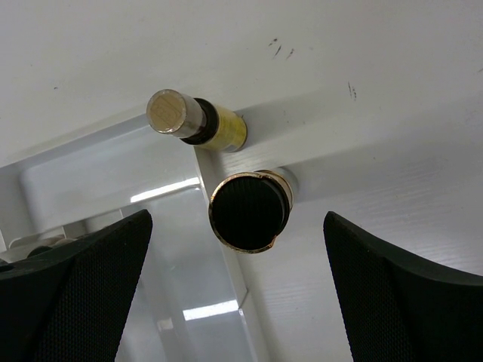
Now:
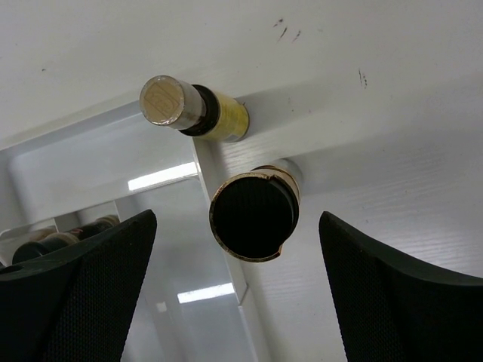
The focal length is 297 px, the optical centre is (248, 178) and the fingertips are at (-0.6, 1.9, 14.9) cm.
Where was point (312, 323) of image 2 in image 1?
[311, 327]
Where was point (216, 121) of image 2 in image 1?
[216, 130]
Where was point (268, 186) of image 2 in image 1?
[260, 185]
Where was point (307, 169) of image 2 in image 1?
[302, 177]
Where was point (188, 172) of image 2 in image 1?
[190, 180]
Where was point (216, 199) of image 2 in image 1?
[214, 196]
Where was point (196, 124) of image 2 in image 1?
[197, 133]
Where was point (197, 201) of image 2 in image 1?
[199, 211]
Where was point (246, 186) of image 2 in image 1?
[241, 185]
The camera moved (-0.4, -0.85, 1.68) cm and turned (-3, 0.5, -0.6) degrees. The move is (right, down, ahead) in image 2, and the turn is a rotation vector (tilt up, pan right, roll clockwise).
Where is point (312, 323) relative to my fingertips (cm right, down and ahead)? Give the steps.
Match in image 1: (311, 327)
Lens distortion: small
Without the rotation = (311, 327) rotated by (3, -0.5, 0.6) degrees = (305, 308)
Disparity in y = 308 - 323 = -15 px
Pixels from centre = 308 - 178 = 130 px
Depth = (focal length × move down - pixels from centre × move ahead) / disparity = (297 × (-0.85) - 130 × 1.68) / (-15) = (-252.45 - 218.4) / (-15) = -470.85 / (-15) = 31.4 cm
Right of the camera = (x - centre x) × depth / focal length = (312 - 248) × 31.4 / 297 = 6.8 cm
Down from the camera = (y - centre y) × depth / focal length = (323 - 178) × 31.4 / 297 = 15.3 cm
From the fingertips = (right, down, depth) - fingertips = (6.8, 15.3, 31.4) - (-0.6, 1.9, 14.9) = (7.4, 13.4, 16.5) cm
Between the fingers? no
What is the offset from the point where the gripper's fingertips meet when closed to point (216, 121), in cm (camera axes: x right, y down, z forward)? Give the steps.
Match in image 1: (216, 130)
Lens distortion: small
Without the rotation = (216, 130) rotated by (3, -0.5, 0.6) degrees = (214, 113)
Disparity in y = 113 - 121 = -8 px, too small to triangulate
Estimated depth ≈ 20.8 cm
Right of the camera = (x - centre x) × depth / focal length = (216 - 248) × 20.8 / 297 = -2.2 cm
Down from the camera = (y - centre y) × depth / focal length = (121 - 178) × 20.8 / 297 = -4.0 cm
From the fingertips = (right, down, depth) - fingertips = (-2.2, -4.0, 20.8) - (-0.6, 1.9, 14.9) = (-1.6, -5.9, 5.9) cm
Between the fingers? no
